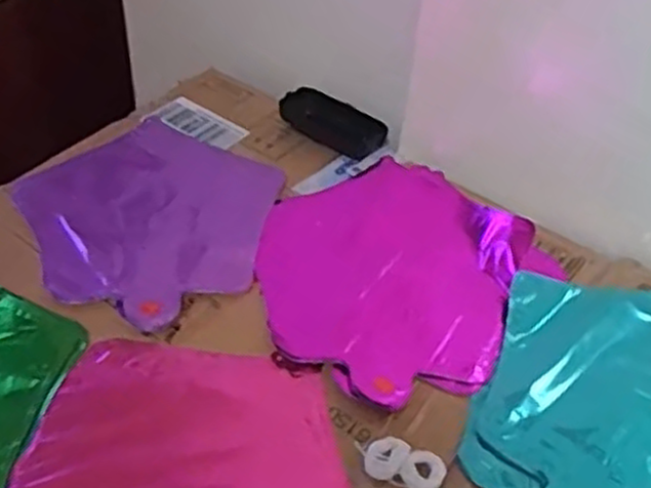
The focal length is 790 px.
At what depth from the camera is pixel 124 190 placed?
713 mm

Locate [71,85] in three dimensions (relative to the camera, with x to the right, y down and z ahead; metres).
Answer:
(-0.354, -0.221, 1.068)

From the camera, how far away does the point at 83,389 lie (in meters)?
0.548

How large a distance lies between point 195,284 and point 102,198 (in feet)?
0.486

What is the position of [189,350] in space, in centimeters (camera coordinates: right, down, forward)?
(-10.4, 8.0, 58.8)

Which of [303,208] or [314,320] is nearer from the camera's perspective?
[314,320]

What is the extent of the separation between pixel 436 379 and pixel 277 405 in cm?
11.9

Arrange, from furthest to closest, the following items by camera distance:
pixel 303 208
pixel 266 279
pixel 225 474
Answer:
pixel 303 208 > pixel 266 279 > pixel 225 474

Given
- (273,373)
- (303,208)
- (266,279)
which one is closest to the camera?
(273,373)

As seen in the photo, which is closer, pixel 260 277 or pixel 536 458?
pixel 536 458

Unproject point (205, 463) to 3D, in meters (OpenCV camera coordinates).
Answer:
(-0.079, 0.145, 0.509)

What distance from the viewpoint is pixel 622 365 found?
1.977ft

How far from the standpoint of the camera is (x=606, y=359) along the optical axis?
607mm

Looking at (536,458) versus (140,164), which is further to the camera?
(140,164)

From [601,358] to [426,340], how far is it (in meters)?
0.125

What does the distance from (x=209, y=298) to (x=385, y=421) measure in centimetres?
16.7

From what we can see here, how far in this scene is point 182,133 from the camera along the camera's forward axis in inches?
31.45

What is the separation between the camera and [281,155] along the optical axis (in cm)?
79.4

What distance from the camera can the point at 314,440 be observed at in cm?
53.3

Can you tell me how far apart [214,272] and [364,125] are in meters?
0.252

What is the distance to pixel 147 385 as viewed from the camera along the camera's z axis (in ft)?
1.824

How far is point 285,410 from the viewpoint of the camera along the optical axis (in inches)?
21.54

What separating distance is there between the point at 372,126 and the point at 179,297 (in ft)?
0.956
